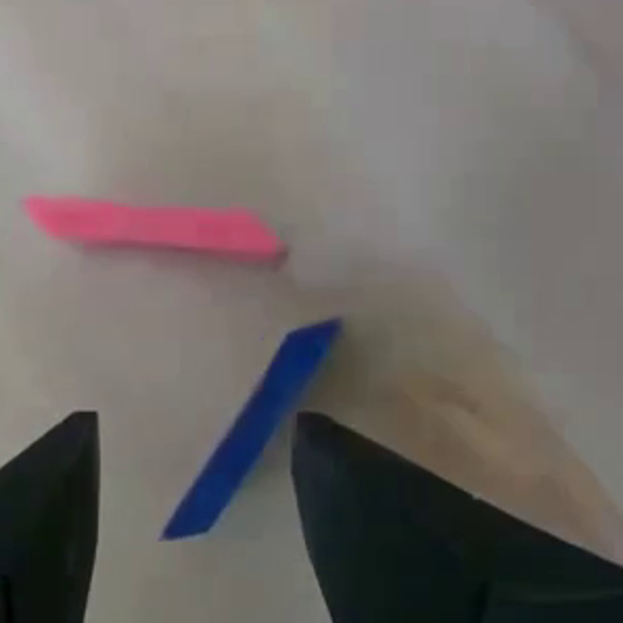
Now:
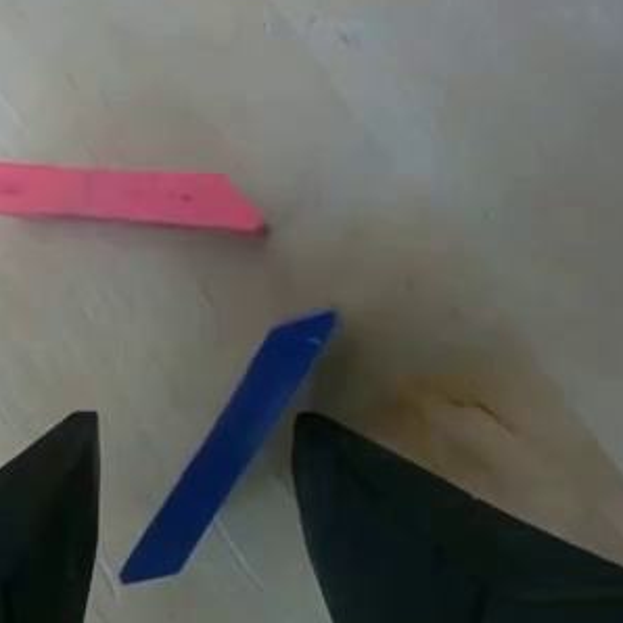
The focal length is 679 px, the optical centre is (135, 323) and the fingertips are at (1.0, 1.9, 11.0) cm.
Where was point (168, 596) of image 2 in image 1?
[202, 549]
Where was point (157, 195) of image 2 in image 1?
[198, 226]
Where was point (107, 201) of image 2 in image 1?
[157, 231]
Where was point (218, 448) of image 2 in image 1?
[242, 432]
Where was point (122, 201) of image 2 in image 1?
[169, 231]
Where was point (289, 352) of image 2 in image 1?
[301, 353]
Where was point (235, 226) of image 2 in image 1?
[260, 252]
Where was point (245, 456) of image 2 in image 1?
[262, 440]
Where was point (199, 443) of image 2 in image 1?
[228, 426]
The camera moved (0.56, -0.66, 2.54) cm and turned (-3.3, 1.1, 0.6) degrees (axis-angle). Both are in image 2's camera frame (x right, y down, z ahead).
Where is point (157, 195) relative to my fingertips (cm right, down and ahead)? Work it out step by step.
In image 1: (198, 226)
Lens distortion: small
Corrected for the turn = (198, 226) rotated by (3.3, -1.1, -0.6) degrees = (184, 185)
Shift in x = 184 - 157 = 27 px
Pixels from centre = 184 - 135 = 49 px
Depth = (focal length * move right - pixels from centre * move ahead) / shift = (679 * 0.56 - 49 * 2.54) / 27 = (380.24 - 124.46) / 27 = 255.78 / 27 = 9.5 cm
Right of the camera = (x - centre x) * depth / focal length = (157 - 135) * 9.5 / 679 = 0.3 cm
Down from the camera = (y - centre y) * depth / focal length = (195 - 323) * 9.5 / 679 = -1.8 cm
Offset = (right, down, depth) - fingertips = (0.3, -1.8, 9.5) - (1.0, 1.9, 11.0) = (-0.7, -3.7, -1.5) cm
Between the fingers? no
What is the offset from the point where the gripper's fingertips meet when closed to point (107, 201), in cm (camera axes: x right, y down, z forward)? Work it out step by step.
In image 1: (157, 231)
Lens distortion: small
Corrected for the turn = (157, 231) rotated by (3.3, -1.1, -0.6) degrees = (143, 191)
Shift in x = 143 - 107 = 36 px
Pixels from centre = 143 - 135 = 8 px
Depth = (focal length * move right - pixels from centre * move ahead) / shift = (679 * 0.56 - 8 * 2.54) / 36 = (380.24 - 20.32) / 36 = 359.92 / 36 = 10.0 cm
Right of the camera = (x - centre x) * depth / focal length = (107 - 135) * 10.0 / 679 = -0.4 cm
Down from the camera = (y - centre y) * depth / focal length = (201 - 323) * 10.0 / 679 = -1.8 cm
Offset = (right, down, depth) - fingertips = (-0.4, -1.8, 10.0) - (1.0, 1.9, 11.0) = (-1.4, -3.7, -1.0) cm
Between the fingers? no
